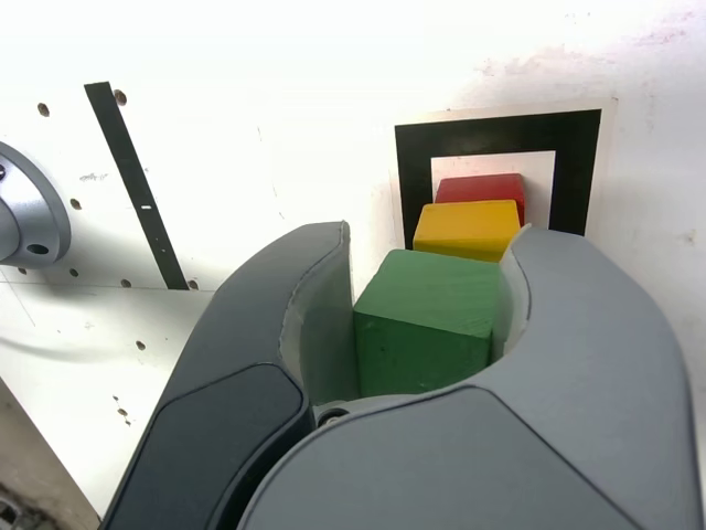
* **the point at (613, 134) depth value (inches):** 7.9
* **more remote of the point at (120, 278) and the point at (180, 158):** point at (120, 278)
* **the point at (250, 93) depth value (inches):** 9.4
